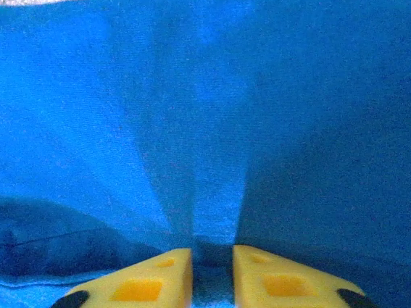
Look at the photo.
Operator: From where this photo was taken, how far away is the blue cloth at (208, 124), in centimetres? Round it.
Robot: about 8cm
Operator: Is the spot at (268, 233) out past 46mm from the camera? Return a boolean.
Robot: true
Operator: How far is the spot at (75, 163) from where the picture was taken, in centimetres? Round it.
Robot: about 10cm
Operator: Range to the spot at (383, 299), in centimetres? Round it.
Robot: about 8cm
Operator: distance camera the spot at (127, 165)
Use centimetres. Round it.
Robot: about 9cm
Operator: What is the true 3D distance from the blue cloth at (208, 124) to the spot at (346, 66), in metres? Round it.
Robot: about 0.04m
